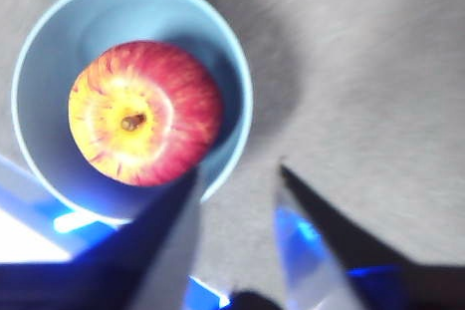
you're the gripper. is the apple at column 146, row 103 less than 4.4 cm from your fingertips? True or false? False.
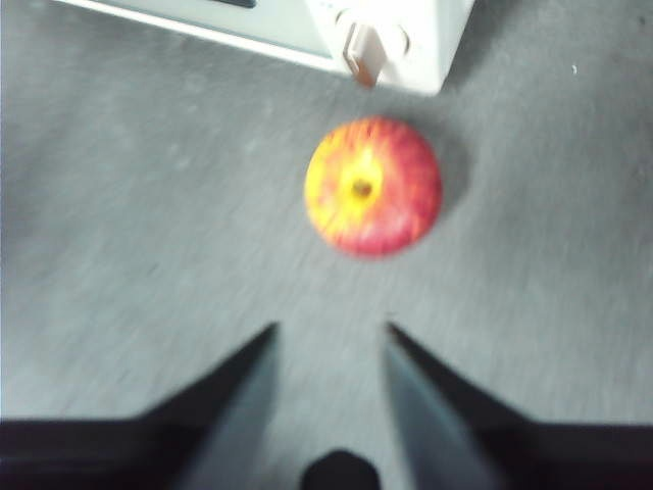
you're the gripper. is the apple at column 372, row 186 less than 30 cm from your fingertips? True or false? True.
